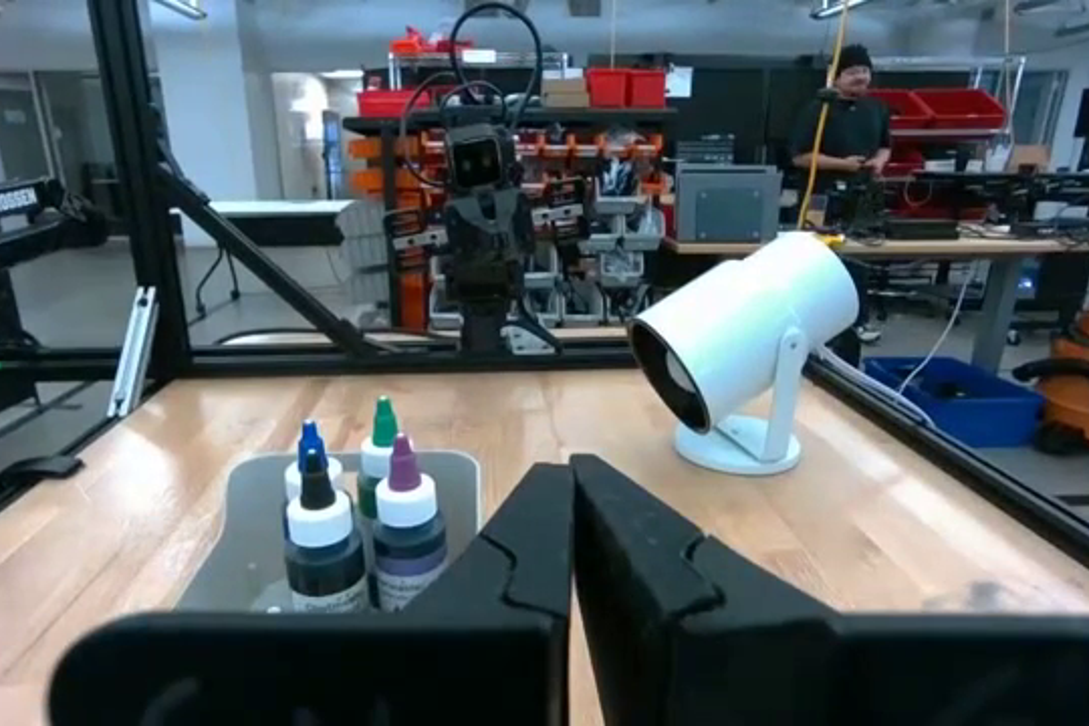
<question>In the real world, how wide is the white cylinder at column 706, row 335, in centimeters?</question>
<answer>Something like 8 cm.</answer>
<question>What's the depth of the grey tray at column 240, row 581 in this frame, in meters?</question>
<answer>The grey tray at column 240, row 581 sits about 0.38 m away.</answer>
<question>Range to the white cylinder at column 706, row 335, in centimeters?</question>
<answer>About 47 cm from the camera.</answer>
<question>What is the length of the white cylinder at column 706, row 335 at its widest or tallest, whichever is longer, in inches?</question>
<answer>I'd say 7 in.</answer>
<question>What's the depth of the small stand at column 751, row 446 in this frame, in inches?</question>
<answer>Roughly 21 in.</answer>
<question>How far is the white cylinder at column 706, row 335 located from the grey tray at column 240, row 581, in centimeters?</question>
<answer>Looks like 35 cm.</answer>
